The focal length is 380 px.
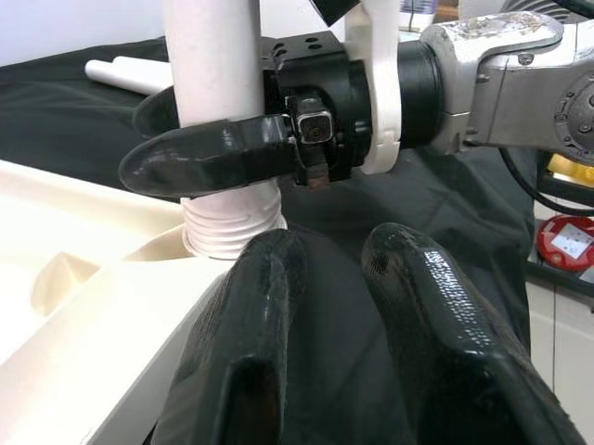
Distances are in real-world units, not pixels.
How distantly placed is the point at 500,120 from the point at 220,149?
0.124m

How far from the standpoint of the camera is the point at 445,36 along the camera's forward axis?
15.7 cm

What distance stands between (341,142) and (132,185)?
8.1 cm

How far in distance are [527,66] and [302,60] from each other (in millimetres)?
92

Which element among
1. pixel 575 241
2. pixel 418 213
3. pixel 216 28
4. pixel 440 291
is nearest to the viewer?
pixel 440 291

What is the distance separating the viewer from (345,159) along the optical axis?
0.157 metres

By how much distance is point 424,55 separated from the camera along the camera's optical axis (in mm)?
160

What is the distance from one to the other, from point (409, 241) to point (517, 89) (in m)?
0.120

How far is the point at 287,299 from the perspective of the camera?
0.239 feet

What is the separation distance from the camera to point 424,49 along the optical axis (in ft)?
0.531

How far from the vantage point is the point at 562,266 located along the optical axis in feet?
3.173

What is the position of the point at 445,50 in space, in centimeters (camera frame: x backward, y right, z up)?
(-15.6, 6.0, 7.2)

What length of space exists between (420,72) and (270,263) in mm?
123

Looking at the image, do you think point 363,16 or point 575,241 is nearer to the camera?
point 363,16

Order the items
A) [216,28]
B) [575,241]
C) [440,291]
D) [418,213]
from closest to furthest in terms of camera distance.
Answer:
[440,291] < [216,28] < [418,213] < [575,241]

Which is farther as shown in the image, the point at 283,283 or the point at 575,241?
the point at 575,241

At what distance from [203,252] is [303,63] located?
0.089 m

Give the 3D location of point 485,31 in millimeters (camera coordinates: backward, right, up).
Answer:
(-156, 77, 79)

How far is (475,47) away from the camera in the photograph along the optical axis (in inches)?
5.99

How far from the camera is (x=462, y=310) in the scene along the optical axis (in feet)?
0.203

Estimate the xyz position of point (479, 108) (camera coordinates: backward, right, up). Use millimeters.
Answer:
(-165, 78, 51)

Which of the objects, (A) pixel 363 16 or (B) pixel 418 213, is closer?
(A) pixel 363 16

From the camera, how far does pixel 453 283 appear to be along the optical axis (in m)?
0.067
